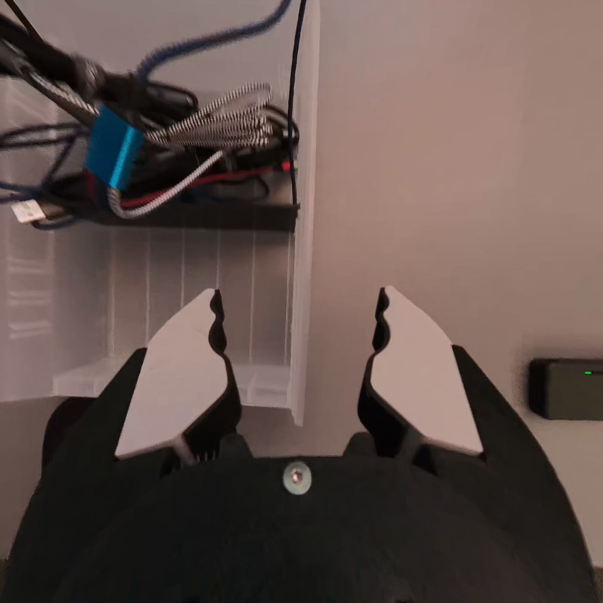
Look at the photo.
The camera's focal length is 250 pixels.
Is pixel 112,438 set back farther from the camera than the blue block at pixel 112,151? Nope
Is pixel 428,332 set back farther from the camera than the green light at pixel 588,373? Nope
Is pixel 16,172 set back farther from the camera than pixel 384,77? Nope
